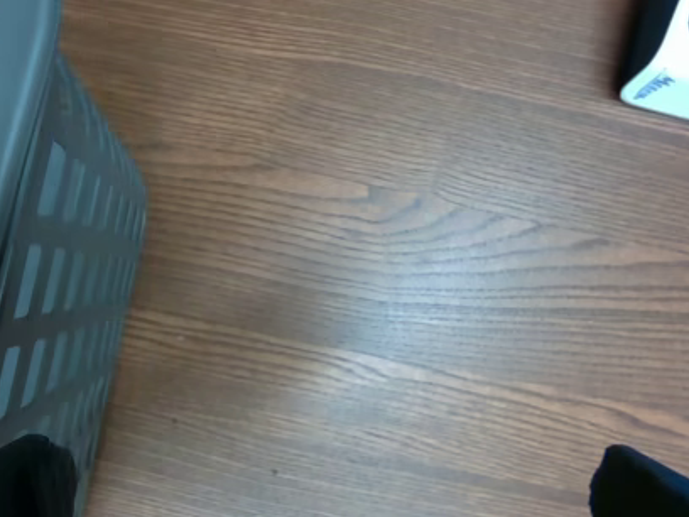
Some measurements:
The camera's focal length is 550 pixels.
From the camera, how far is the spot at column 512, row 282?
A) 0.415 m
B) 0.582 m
A) 0.415 m
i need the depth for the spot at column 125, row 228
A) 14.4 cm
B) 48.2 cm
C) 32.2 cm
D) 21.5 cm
C) 32.2 cm
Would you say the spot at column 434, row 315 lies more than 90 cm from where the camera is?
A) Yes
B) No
B) No
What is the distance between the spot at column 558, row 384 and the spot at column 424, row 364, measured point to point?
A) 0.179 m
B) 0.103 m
B) 0.103 m
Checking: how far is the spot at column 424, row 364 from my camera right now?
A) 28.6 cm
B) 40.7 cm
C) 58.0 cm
B) 40.7 cm
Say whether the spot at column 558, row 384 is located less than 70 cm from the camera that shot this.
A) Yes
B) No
A) Yes
